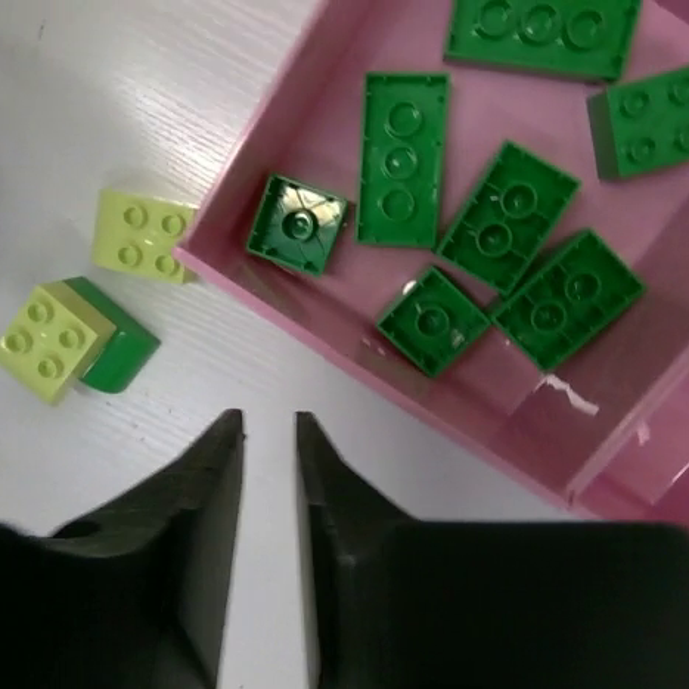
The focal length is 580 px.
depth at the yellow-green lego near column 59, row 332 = 0.226 meters
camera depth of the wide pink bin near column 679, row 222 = 0.220 meters
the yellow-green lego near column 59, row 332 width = 0.034 meters
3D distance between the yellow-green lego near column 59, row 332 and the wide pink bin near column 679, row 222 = 0.243 meters
